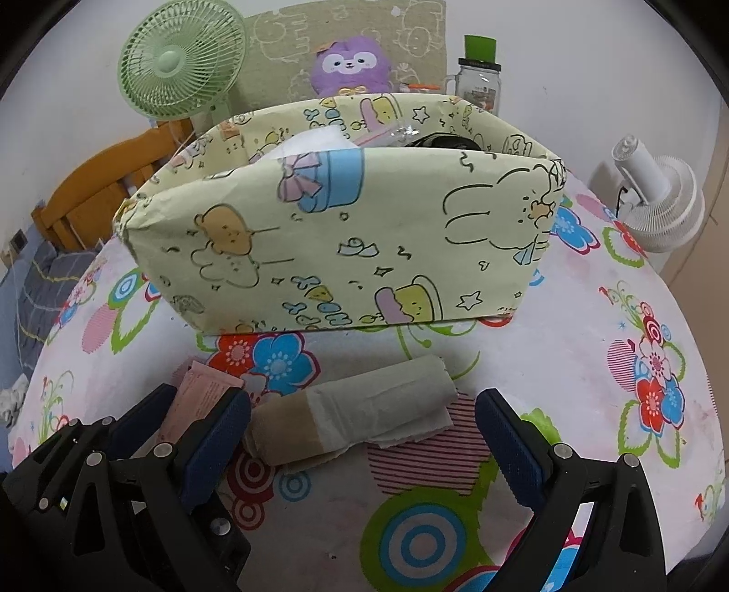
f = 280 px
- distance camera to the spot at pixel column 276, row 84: 40.7 centimetres
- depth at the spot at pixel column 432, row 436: 11.6 centimetres
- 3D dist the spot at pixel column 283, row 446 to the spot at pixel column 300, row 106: 22.6 centimetres
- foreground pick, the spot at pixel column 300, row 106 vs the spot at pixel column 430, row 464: the spot at pixel column 430, row 464
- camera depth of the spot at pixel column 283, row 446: 10.8 centimetres
